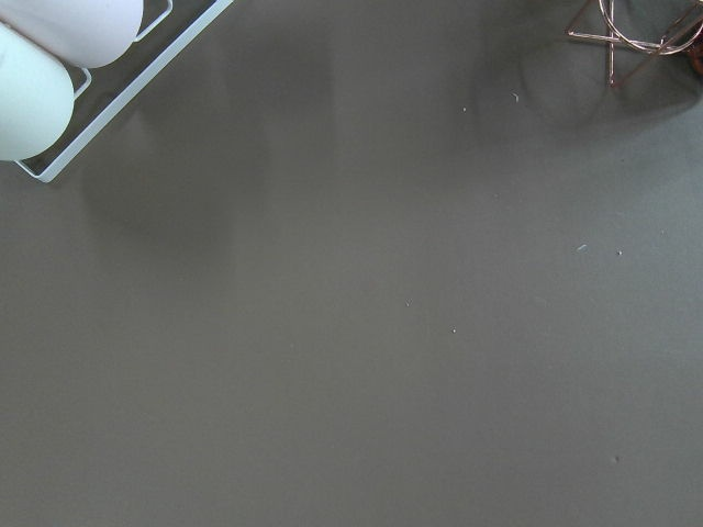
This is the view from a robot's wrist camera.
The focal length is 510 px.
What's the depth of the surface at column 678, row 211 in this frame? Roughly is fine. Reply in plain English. From the lens, the surface at column 678, row 211 is about 43 cm away.
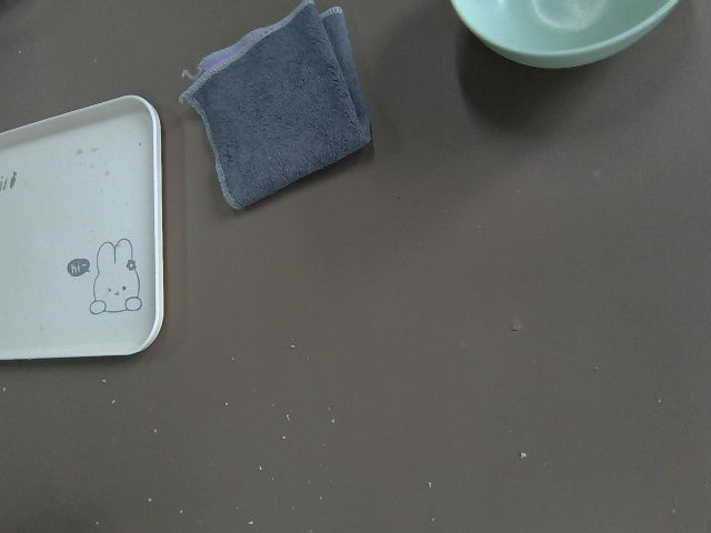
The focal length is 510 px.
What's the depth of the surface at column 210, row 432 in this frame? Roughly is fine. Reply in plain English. From the lens, the surface at column 210, row 432 is about 40 cm away.
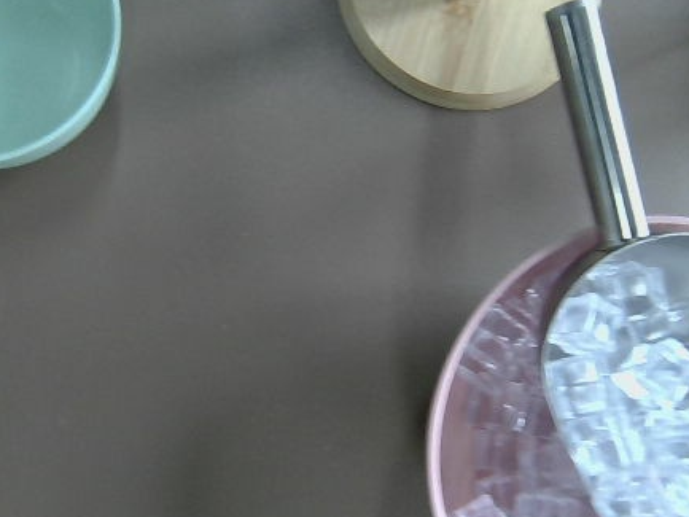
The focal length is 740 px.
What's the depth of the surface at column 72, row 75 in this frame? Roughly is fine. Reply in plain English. From the lens, the surface at column 72, row 75 is about 38 cm away.
